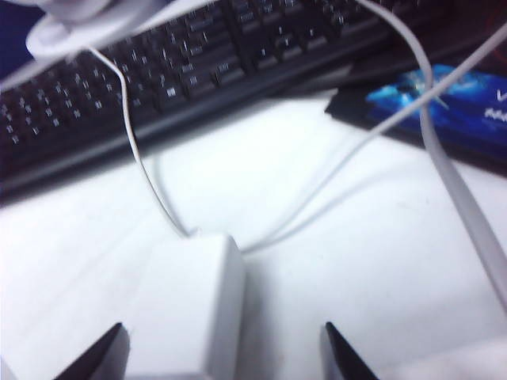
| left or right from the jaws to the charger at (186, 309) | left |
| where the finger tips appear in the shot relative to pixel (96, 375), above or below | above |
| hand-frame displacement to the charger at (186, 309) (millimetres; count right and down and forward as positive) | [-22, 40, 39] |
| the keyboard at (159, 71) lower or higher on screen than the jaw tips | higher |
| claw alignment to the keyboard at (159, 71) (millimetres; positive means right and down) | [-75, -10] |
